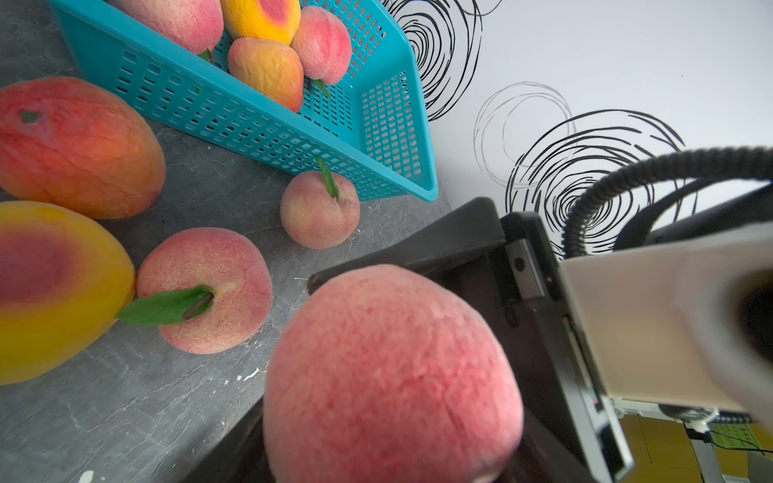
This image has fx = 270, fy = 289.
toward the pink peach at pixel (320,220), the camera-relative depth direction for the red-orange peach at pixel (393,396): farther
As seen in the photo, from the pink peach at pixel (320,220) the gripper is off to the right.
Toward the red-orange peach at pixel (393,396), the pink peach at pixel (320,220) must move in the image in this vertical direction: down.
